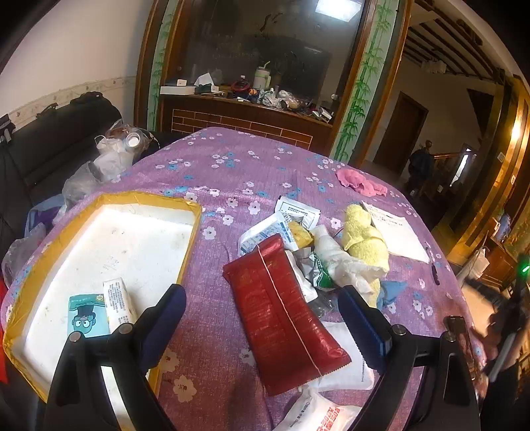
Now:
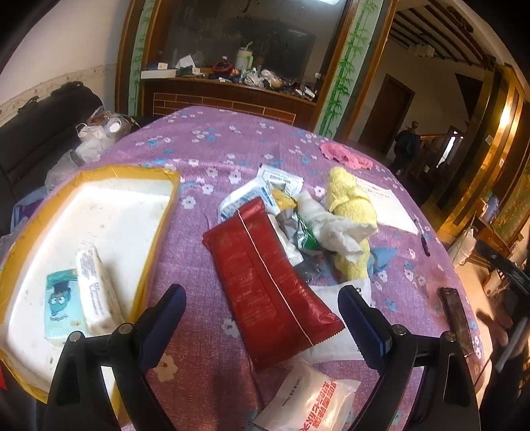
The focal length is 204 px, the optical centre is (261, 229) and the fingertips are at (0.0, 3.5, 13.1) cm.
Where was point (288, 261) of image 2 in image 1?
[304, 299]
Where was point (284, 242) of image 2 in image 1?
[300, 279]
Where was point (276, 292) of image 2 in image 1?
[291, 328]
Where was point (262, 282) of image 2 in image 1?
[279, 318]
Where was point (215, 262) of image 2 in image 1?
[234, 295]
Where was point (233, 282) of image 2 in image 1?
[251, 317]
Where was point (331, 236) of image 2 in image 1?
[345, 276]
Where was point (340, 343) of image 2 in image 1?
[346, 375]
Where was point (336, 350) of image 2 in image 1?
[342, 380]
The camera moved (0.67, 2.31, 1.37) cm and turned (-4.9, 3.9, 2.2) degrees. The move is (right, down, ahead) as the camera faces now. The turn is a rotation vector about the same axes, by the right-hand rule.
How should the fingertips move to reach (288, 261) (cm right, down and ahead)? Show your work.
In image 1: (304, 299)
Lens distortion: too large to triangulate
Depth ≈ 18.8 cm
Right of the camera = (x − centre x) × depth / focal length = (288 − 261) × 18.8 / 204 = 2.5 cm
Down from the camera = (y − centre y) × depth / focal length = (261 − 229) × 18.8 / 204 = 2.9 cm
Offset = (right, down, depth) − fingertips = (2.5, 2.9, 18.8) − (0.0, 3.5, 13.1) = (2.5, -0.6, 5.7) cm
Is that point where the fingertips would close? no
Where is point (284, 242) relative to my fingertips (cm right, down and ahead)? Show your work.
In image 1: (300, 279)
Lens distortion: too large to triangulate
Depth ≈ 22.3 cm
Right of the camera = (x − centre x) × depth / focal length = (284 − 261) × 22.3 / 204 = 2.5 cm
Down from the camera = (y − centre y) × depth / focal length = (242 − 229) × 22.3 / 204 = 1.4 cm
Offset = (right, down, depth) − fingertips = (2.5, 1.4, 22.3) − (0.0, 3.5, 13.1) = (2.5, -2.1, 9.2) cm
Is that point where the fingertips would close? no
